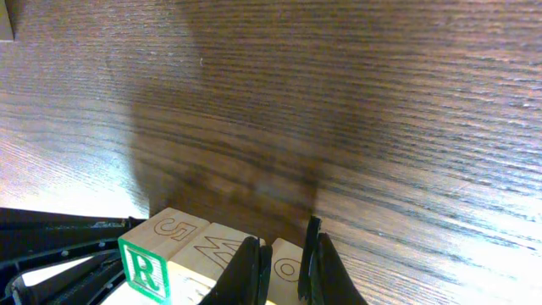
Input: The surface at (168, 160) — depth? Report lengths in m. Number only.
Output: 0.140
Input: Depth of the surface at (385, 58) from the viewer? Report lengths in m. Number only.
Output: 0.084
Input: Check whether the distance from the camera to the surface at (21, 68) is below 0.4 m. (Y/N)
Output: Y.
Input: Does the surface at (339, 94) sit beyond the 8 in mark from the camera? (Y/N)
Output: N.
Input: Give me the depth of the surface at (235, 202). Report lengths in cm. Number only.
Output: 12.7
